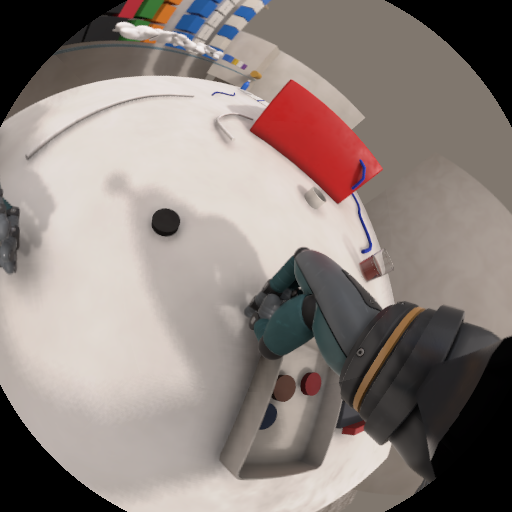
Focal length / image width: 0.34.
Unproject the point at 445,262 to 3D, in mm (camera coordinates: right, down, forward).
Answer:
(2215, 76, 1133)

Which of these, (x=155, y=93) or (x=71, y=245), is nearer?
(x=71, y=245)

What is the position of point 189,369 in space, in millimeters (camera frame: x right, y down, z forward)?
(-61, 105, 127)

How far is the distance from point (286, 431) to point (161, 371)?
166 millimetres

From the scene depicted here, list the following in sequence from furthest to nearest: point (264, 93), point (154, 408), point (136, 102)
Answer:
point (264, 93), point (136, 102), point (154, 408)

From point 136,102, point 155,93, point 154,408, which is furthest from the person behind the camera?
point 155,93

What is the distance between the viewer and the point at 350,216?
2.178ft

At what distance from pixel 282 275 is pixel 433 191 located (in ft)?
10.657

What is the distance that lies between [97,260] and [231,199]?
209 millimetres

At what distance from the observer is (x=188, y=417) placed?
0.100 meters

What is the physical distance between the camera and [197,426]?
9.8cm

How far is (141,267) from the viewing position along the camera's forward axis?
145 mm

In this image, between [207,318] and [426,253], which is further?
[426,253]

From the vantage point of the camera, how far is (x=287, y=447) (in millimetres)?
116

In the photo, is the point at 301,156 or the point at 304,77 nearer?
the point at 301,156

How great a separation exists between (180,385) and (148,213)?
186mm

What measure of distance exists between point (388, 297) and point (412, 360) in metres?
0.742

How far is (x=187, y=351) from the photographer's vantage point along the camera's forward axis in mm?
135

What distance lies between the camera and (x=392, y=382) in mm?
31

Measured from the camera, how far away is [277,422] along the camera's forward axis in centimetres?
13.4

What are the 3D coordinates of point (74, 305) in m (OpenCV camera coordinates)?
(-0.162, 0.044, 0.087)

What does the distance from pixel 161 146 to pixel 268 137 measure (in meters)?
0.394

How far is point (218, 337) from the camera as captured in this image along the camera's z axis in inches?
6.24
